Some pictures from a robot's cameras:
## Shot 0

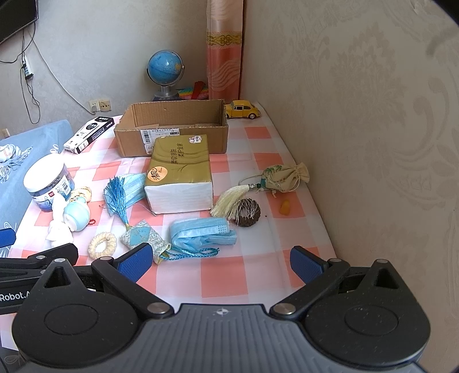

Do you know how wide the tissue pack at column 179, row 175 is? 9.3 centimeters
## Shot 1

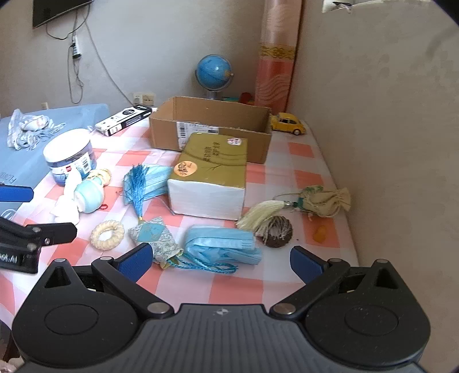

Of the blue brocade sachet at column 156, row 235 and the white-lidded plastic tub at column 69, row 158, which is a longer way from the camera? the white-lidded plastic tub
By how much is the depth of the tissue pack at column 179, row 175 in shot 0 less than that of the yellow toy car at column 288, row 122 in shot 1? 19.8 centimeters
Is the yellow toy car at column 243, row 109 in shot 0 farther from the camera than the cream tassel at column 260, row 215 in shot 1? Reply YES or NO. YES
